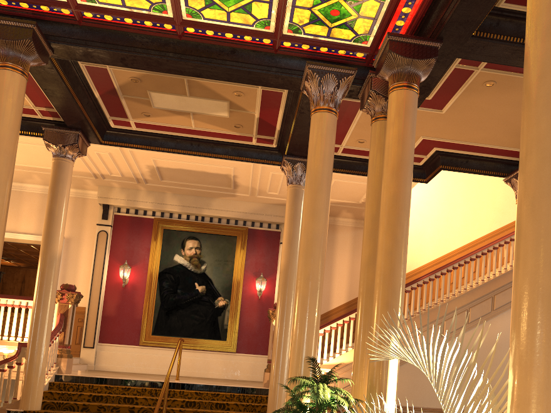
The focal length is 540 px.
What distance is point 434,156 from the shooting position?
10.6 meters

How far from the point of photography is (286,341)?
31.8 feet

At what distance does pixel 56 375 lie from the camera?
33.7 ft

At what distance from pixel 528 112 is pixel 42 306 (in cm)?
953

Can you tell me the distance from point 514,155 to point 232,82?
555 cm

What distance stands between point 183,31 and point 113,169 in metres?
6.62

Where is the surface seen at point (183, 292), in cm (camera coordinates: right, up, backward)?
(-245, -230, -1464)

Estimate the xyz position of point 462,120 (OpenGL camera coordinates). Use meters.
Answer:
(3.06, 1.39, -9.20)

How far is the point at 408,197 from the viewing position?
637cm

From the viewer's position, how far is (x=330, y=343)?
48.5 feet

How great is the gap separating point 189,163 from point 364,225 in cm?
630

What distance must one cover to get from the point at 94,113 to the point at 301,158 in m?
3.70

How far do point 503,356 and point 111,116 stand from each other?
932 centimetres

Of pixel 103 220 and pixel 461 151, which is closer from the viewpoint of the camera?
pixel 461 151

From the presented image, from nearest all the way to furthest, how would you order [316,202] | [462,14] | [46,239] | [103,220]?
[462,14]
[316,202]
[46,239]
[103,220]

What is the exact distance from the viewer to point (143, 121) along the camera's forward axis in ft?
34.4

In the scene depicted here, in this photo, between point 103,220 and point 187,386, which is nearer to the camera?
point 187,386

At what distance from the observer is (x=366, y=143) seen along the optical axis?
10.4m

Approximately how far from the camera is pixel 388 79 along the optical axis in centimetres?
691

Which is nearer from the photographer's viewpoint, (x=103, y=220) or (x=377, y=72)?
(x=377, y=72)

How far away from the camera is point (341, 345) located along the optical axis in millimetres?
14785

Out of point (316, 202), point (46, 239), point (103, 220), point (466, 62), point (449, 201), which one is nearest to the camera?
point (316, 202)

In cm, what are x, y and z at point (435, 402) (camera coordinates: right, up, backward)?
(347, -413, -1092)
